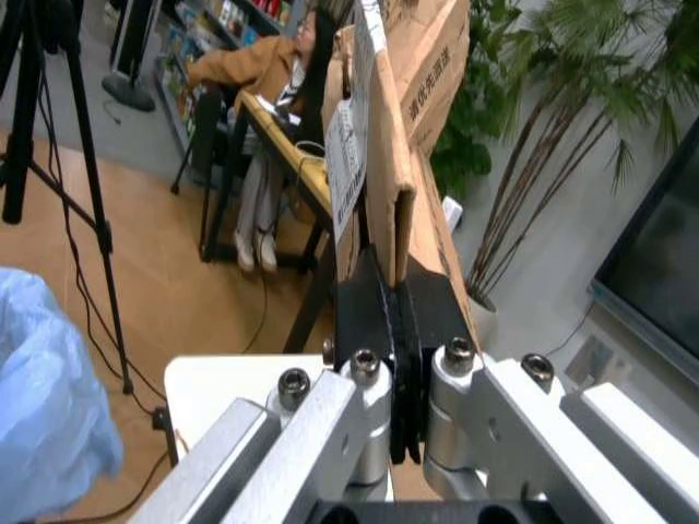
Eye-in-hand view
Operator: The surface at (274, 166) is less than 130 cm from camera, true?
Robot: no
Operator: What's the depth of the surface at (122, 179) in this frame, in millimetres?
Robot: about 2123 mm
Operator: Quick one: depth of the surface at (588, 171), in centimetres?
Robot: about 226.2 cm
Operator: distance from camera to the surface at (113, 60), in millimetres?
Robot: about 3192 mm
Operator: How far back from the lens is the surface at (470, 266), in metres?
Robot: about 2.757 m
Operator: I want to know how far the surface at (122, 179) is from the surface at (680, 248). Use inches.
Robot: about 122.8 in
